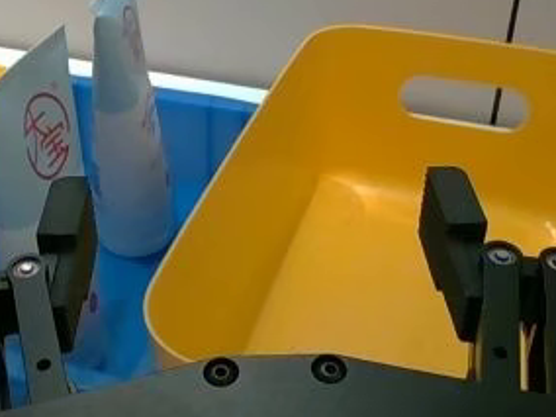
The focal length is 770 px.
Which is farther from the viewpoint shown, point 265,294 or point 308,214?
point 308,214

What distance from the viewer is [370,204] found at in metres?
0.52

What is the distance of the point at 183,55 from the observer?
683 mm

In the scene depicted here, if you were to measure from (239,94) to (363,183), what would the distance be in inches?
6.98

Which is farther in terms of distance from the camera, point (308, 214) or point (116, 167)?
point (308, 214)

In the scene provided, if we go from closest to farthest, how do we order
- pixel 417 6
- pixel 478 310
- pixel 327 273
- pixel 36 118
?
pixel 478 310
pixel 36 118
pixel 327 273
pixel 417 6

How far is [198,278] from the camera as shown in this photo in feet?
1.11

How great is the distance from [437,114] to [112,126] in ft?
1.10

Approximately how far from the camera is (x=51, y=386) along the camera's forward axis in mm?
139

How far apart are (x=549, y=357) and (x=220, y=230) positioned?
0.22 metres

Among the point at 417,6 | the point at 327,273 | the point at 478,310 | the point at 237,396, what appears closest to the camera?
the point at 237,396

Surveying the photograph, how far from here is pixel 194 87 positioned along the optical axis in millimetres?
681

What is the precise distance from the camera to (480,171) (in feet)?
1.65

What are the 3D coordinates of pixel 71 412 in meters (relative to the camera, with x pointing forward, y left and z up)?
(0.120, 0.032, -0.031)

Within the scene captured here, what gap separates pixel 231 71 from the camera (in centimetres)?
68.0

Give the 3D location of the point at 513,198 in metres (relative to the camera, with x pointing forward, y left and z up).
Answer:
(0.507, -0.151, 0.007)

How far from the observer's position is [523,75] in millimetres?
446

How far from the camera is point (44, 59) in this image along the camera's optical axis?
0.32m

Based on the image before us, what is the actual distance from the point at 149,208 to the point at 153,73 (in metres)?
0.29

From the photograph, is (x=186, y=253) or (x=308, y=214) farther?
(x=308, y=214)

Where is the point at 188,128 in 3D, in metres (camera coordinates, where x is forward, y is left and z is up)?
(0.514, 0.060, 0.054)

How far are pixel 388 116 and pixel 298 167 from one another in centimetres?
7.0

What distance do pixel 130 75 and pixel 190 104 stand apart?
115 millimetres
